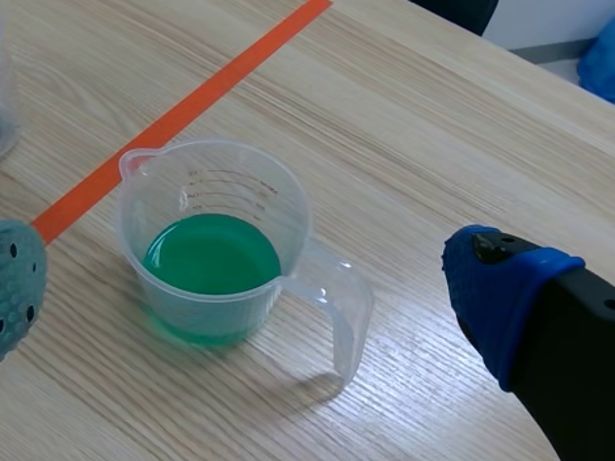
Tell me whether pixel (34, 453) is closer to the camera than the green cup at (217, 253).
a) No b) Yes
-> b
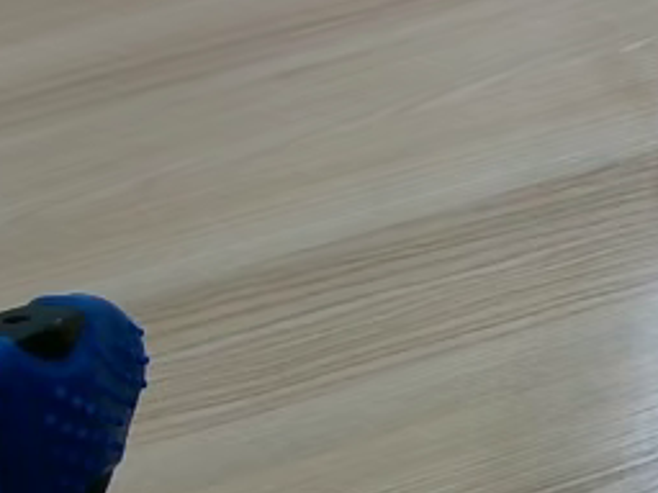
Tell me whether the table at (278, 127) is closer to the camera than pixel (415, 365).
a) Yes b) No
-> b
